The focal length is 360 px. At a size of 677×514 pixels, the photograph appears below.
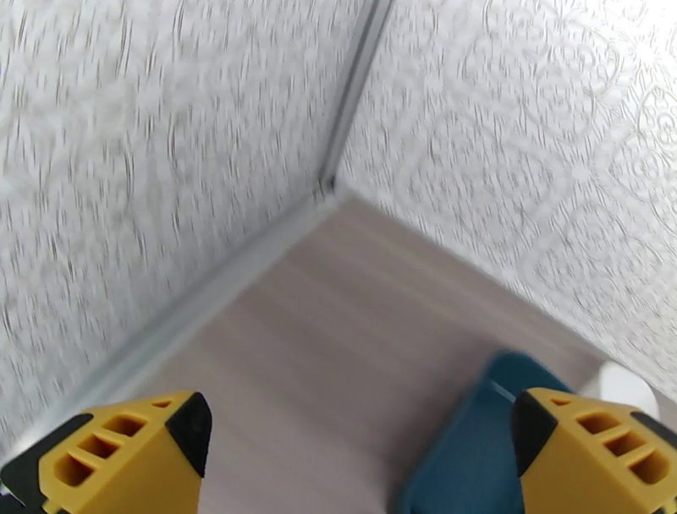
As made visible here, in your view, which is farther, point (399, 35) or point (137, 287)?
point (399, 35)

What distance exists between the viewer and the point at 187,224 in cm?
35.6

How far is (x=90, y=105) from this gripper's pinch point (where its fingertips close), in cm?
26.5

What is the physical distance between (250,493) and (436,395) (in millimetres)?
229

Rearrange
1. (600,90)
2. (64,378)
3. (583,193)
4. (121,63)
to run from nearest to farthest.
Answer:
(121,63) → (64,378) → (600,90) → (583,193)

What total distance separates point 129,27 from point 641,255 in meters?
0.673

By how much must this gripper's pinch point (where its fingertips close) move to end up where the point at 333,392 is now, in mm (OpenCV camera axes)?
(-17, 96, 252)

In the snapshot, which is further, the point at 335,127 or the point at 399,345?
the point at 335,127

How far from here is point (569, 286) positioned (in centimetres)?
49.3

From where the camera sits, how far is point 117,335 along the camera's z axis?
324 millimetres

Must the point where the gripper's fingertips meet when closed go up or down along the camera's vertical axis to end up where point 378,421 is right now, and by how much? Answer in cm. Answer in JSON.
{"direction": "down", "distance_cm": 12.5}

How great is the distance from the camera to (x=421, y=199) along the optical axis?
55.8 centimetres

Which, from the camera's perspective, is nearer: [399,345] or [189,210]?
[189,210]

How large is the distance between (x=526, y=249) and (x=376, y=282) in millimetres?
251

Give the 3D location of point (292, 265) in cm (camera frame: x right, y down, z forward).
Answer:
(-7.0, 1.8, 44.6)

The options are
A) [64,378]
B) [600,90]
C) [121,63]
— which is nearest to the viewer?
[121,63]

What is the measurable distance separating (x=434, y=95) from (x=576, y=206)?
0.265 metres

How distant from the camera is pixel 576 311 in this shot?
50.4 centimetres

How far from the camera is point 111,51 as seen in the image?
0.179 metres

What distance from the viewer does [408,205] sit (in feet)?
1.886

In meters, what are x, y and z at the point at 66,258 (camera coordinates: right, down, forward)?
(-0.241, 0.007, 0.228)

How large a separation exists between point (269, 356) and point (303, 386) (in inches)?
1.85

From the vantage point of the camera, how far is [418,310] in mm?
454

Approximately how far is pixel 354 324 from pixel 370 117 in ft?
1.047

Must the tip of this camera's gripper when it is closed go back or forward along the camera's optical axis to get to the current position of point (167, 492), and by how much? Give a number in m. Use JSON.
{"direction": "back", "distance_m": 0.028}

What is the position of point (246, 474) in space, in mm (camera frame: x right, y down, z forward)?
(-89, 196, 255)

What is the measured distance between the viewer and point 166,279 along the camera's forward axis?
0.367 m
